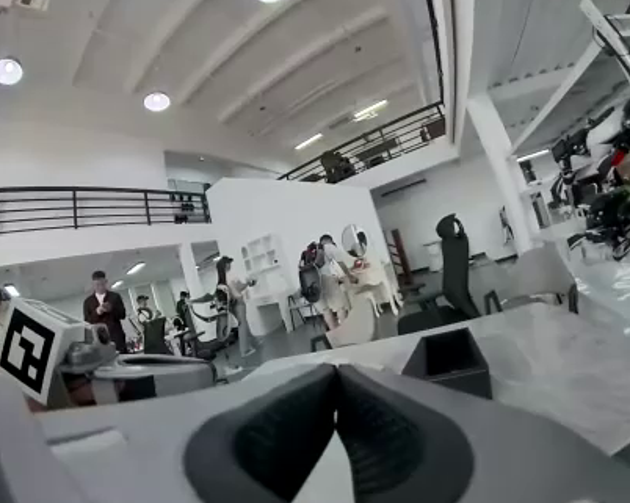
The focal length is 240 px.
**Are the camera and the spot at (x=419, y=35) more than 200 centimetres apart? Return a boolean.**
True

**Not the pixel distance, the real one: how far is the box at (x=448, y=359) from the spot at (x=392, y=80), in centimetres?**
Approx. 859.8 centimetres.

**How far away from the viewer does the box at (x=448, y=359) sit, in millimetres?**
Approx. 539 millimetres.

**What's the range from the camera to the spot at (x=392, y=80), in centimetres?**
Approx. 642.4 centimetres.

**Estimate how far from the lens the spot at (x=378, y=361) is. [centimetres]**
Approx. 72.3 centimetres.

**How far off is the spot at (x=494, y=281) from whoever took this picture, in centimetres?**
Approx. 328.5 centimetres.

